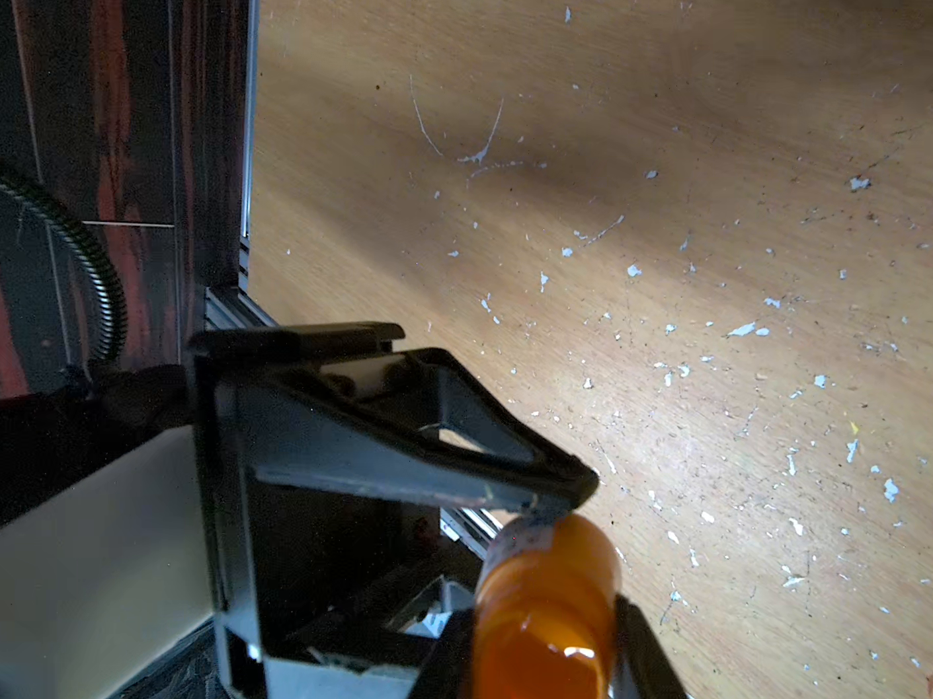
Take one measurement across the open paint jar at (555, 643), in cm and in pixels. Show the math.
True span ~ 2.5 cm
Endpoints: (474, 639), (615, 646)
Span in pixels = sqrt((615 - 474)**2 + (646 - 639)**2) = 141 px
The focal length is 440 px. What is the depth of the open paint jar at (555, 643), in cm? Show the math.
Distance from the camera = focal length * true span / span in pixels = 440 * 2.5 / 141 = 7.8 cm
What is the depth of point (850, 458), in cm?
23.3
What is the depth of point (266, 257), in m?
0.517
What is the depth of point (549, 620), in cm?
7.7
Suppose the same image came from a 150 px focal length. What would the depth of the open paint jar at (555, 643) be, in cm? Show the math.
Distance from the camera = focal length * true span / span in pixels = 150 * 2.5 / 141 = 2.7 cm
